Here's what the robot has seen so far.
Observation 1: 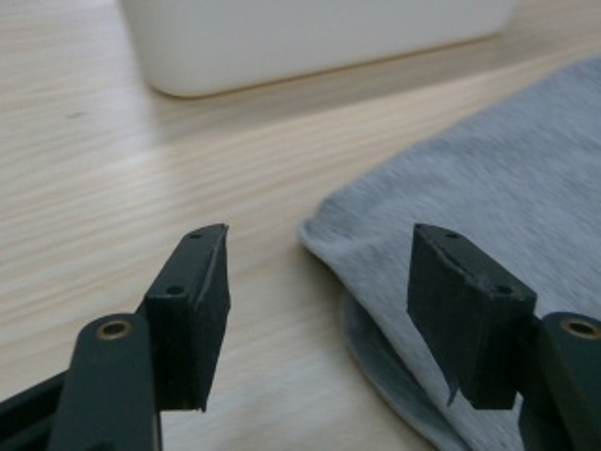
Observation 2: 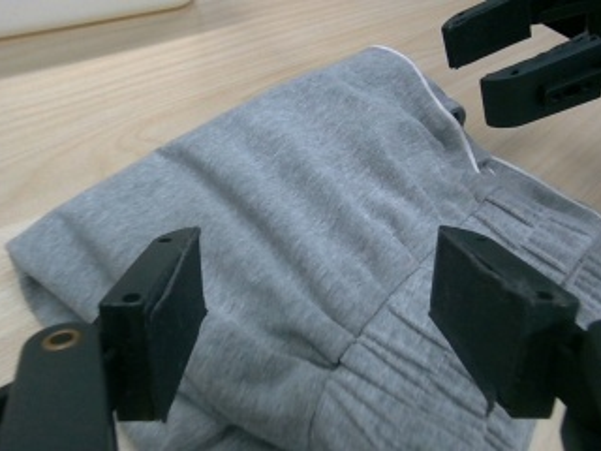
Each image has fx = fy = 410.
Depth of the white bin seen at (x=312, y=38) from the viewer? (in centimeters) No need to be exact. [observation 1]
23 centimetres
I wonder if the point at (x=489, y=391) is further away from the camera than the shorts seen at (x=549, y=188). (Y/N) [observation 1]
N
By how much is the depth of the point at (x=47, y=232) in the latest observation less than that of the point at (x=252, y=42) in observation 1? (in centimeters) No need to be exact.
7 centimetres
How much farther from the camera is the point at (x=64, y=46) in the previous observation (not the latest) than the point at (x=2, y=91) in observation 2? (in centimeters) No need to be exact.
7 centimetres
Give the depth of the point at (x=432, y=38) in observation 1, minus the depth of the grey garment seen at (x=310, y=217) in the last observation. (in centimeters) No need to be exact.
9 centimetres
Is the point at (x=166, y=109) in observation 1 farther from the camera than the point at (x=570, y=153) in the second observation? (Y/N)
N
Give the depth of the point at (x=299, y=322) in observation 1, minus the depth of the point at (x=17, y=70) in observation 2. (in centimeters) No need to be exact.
-7 centimetres
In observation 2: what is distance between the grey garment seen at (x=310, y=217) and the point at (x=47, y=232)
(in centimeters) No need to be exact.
10 centimetres
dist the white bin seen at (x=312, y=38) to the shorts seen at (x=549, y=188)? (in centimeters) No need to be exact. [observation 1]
15 centimetres
